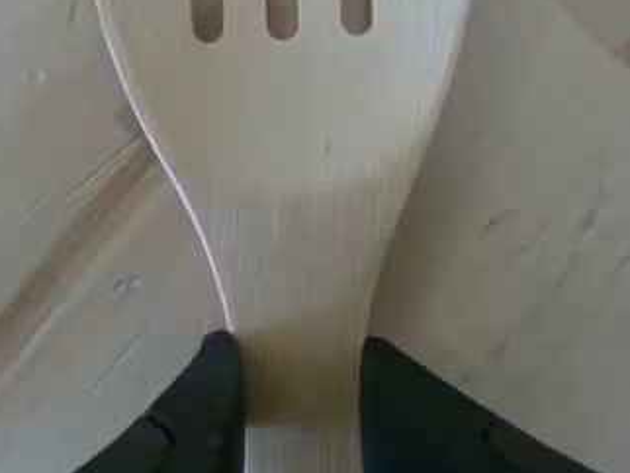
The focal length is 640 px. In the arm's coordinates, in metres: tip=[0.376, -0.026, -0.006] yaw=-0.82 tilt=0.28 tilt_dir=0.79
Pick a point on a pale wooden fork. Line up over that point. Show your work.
Pale wooden fork: pixel (286, 112)
Going straight down, the gripper lands at: (302, 364)
Offset right in the image: about -0.003 m
Offset up in the image: about 0.041 m
Image right, in the arm's axes = (cos(yaw), sin(yaw)) = (cos(-0.82), sin(-0.82)) = (0.682, -0.731)
Image up, in the arm's axes = (-sin(yaw), cos(yaw)) = (0.731, 0.682)
Move = offset right * image right + offset up * image up = -0.003 * (0.682, -0.731) + 0.041 * (0.731, 0.682) = (0.028, 0.030) m
Goal = tip + move = (0.376, -0.026) + (0.028, 0.030) = (0.404, 0.004) m
Distance to move = sqrt(0.028^2 + 0.030^2) = 0.041 m
Lined up to begin with (within 0.02 m)? 0.041 >= 0.02, so no
